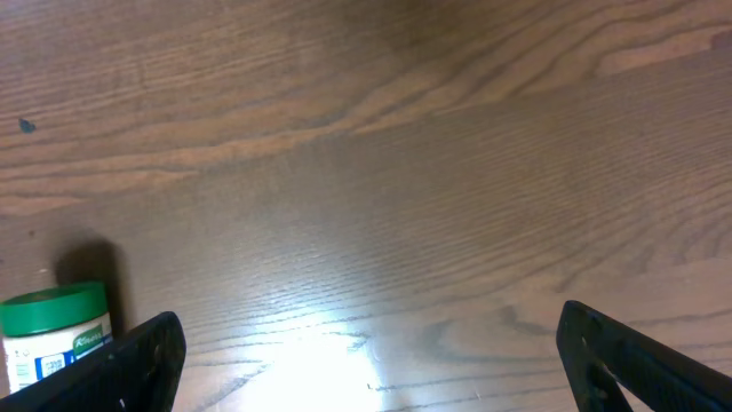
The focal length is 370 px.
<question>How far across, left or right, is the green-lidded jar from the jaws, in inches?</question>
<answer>left: 9.1 inches</answer>
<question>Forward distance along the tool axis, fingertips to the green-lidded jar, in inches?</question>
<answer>5.5 inches</answer>
